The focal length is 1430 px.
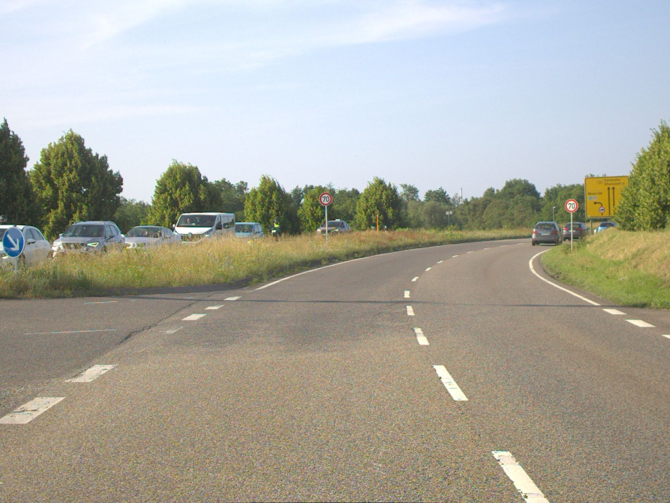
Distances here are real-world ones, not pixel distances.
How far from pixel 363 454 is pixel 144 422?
7.23 ft

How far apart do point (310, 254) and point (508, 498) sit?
136ft

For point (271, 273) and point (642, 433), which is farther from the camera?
point (271, 273)

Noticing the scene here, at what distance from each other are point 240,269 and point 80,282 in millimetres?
7219

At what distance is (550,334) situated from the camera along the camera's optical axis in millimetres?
20405

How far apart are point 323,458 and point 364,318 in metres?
13.8

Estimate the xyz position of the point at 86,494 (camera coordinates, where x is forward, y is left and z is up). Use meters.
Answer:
(8.04, 1.39, -1.35)

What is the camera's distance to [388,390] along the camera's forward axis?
1320cm

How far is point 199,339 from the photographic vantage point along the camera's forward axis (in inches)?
741

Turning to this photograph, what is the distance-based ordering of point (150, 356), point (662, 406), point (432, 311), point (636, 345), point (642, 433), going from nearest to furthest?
point (642, 433) < point (662, 406) < point (150, 356) < point (636, 345) < point (432, 311)

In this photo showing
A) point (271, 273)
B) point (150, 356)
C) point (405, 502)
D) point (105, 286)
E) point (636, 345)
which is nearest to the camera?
point (405, 502)

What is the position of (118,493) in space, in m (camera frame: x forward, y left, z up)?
(8.16, 1.23, -1.37)

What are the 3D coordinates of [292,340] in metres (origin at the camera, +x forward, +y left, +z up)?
(18.92, 0.56, -1.16)

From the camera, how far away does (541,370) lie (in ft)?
50.0

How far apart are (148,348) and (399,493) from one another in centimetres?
969

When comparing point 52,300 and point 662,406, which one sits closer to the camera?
point 662,406

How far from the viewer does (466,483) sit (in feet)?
28.1

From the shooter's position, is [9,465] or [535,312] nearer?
[9,465]

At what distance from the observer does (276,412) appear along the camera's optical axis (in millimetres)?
11693

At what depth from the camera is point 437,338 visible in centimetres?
1933

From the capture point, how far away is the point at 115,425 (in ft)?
35.4

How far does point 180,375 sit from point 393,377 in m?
2.15

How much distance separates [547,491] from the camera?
27.5 feet
